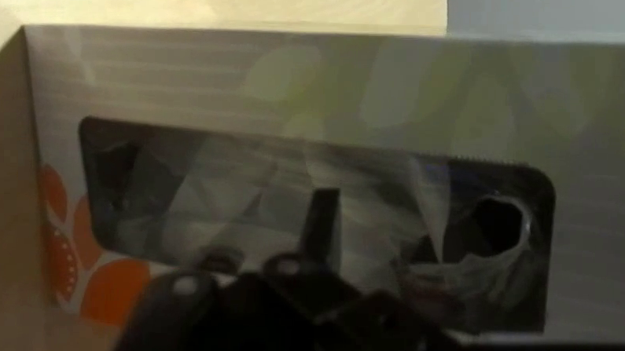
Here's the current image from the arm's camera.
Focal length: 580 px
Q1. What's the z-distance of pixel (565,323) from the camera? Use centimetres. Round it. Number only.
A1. 15

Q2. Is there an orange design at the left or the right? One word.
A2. Left

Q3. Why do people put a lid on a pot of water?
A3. A lid traps heat so the water boils faster.

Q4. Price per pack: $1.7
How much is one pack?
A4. One pack costs $1.7.

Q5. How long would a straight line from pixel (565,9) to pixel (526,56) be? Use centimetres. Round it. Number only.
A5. 205

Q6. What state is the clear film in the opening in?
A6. The clear film is torn, with a hole at the right.

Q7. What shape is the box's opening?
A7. It is a long rectangle with rounded corners.

